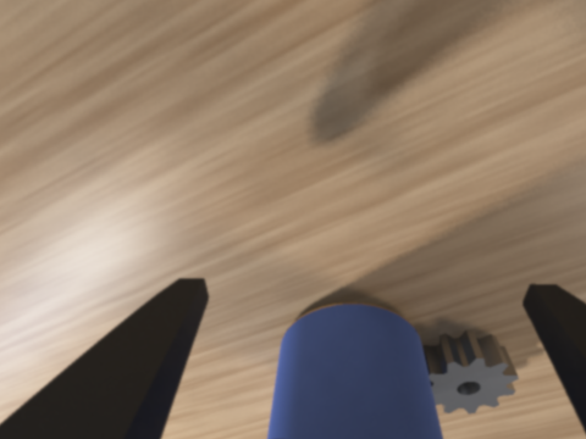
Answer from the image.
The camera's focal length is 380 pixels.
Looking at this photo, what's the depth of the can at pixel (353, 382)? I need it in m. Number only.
0.125

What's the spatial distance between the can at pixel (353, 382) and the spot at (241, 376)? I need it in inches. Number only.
3.6

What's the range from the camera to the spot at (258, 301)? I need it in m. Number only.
0.166

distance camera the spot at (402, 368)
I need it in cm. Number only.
13.3

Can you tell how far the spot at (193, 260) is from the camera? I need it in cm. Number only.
15.6

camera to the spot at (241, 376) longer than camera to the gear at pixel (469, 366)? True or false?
True.

